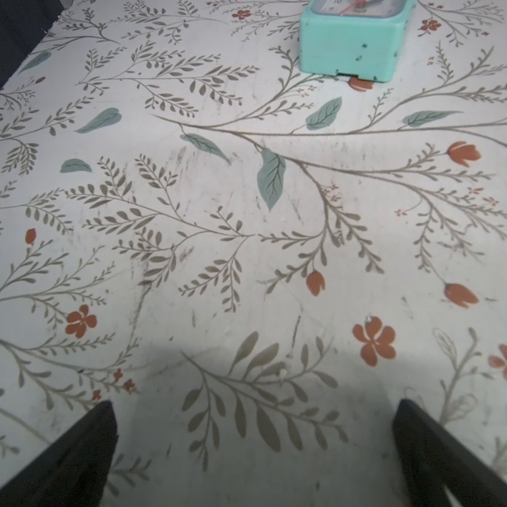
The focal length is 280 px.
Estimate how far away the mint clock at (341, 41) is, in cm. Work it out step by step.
Actual span ≈ 5.9 cm
Opposite edges: (299, 41), (403, 41)
Span in pixels = 403 - 299 = 104 px
Distance = focal length · actual span / span in pixels = 280 · 5.9 / 104 = 15.9 cm
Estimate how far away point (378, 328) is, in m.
0.113
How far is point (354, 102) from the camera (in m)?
0.172
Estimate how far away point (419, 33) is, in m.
0.195
